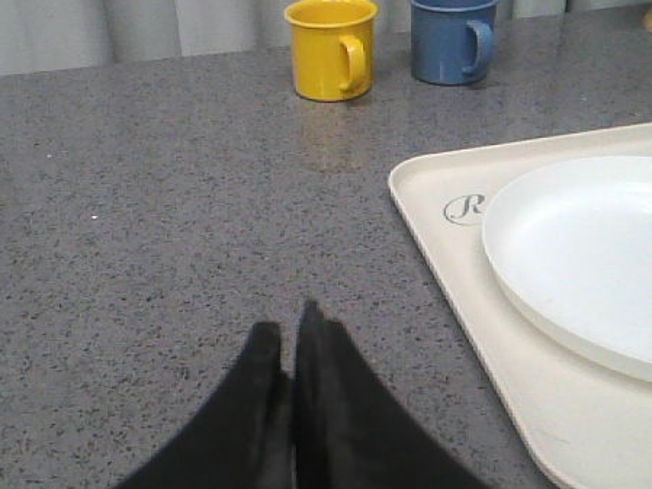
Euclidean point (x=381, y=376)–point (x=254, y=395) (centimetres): 24.6
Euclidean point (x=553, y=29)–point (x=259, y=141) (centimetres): 35.0
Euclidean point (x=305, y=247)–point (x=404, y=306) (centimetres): 7.6
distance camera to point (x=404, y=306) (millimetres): 370
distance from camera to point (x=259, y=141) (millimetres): 531
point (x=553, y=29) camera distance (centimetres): 70.2
